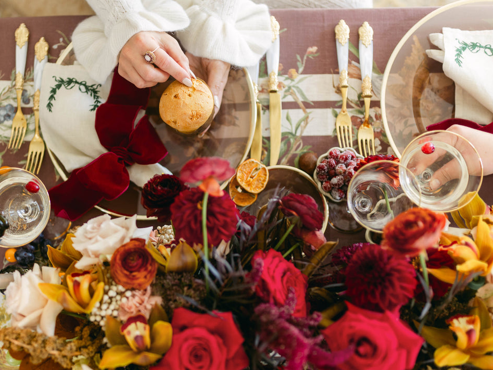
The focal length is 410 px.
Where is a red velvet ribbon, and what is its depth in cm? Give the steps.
Position in the image: (117, 154)
Endpoints: (70, 219), (148, 88)
Span in the image = √((148 - 70)² + (219 - 88)²) = 152 px
True span ≈ 22.0 cm
Distance = focal length · true span / span in the image = 410 · 22.0 / 152 = 59.3 cm
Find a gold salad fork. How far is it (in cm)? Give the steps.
Position in the image: (38, 78)
Endpoints: (34, 172), (41, 37)
Span in the image = √((41 - 34)² + (172 - 37)²) = 135 px
True span ≈ 21.4 cm
Distance = focal length · true span / span in the image = 410 · 21.4 / 135 = 65.0 cm
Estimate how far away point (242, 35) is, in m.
0.60
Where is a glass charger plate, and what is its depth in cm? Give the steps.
Position in the image: (189, 147)
Endpoints: (98, 207), (253, 103)
Span in the image = √((253 - 98)² + (207 - 103)²) = 187 px
True span ≈ 27.6 cm
Distance = focal length · true span / span in the image = 410 · 27.6 / 187 = 60.5 cm
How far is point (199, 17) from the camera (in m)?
0.59
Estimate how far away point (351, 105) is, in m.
0.63
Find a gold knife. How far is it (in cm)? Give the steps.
Position in the image: (274, 93)
Endpoints: (273, 16), (274, 163)
Span in the image = √((274 - 273)² + (163 - 16)²) = 147 px
True span ≈ 22.8 cm
Distance = focal length · true span / span in the image = 410 · 22.8 / 147 = 63.6 cm
